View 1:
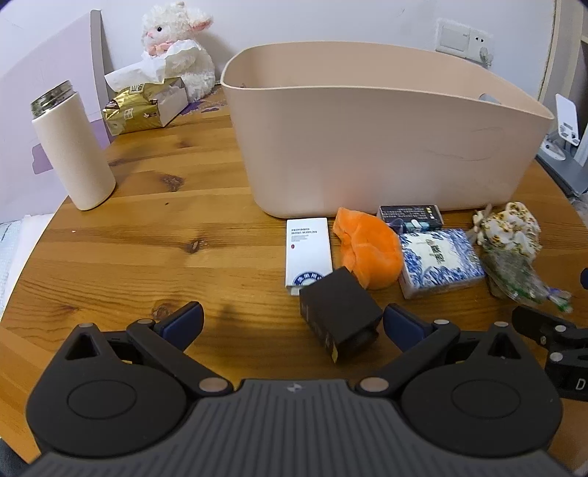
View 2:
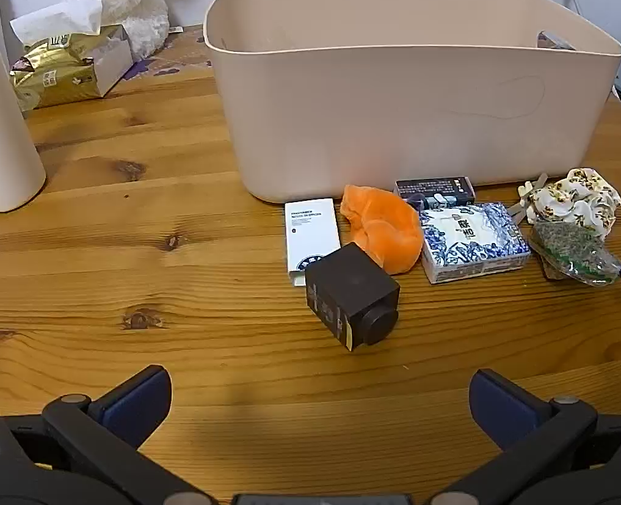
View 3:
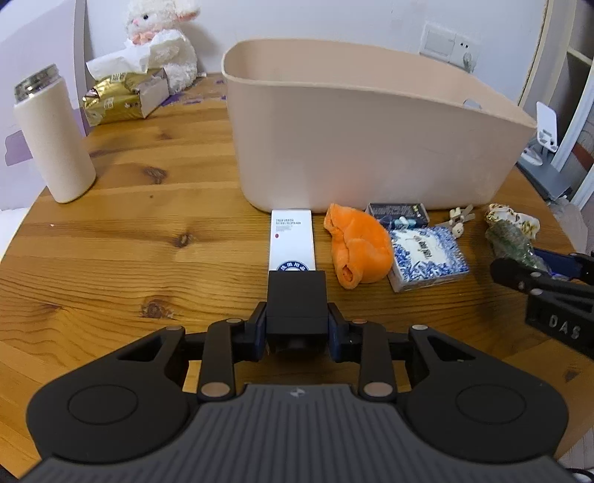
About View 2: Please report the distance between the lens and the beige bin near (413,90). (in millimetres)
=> 246
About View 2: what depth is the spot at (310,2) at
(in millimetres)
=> 383
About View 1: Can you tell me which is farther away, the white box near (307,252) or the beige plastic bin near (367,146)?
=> white box
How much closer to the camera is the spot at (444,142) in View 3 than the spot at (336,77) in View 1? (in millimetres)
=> 128
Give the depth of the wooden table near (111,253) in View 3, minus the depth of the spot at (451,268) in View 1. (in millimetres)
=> 33
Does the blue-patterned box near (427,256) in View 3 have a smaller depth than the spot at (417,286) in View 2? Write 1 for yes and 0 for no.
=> 1
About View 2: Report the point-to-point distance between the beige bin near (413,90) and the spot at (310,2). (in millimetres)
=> 206
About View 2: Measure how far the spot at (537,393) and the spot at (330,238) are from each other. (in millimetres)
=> 150
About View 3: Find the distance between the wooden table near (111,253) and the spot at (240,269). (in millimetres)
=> 120
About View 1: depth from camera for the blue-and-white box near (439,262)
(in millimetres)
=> 173
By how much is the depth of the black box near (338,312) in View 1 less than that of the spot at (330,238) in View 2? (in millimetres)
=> 130
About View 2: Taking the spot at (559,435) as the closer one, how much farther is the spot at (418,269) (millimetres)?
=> 198
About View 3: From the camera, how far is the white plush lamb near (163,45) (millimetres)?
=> 357
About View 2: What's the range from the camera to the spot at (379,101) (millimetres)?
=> 250
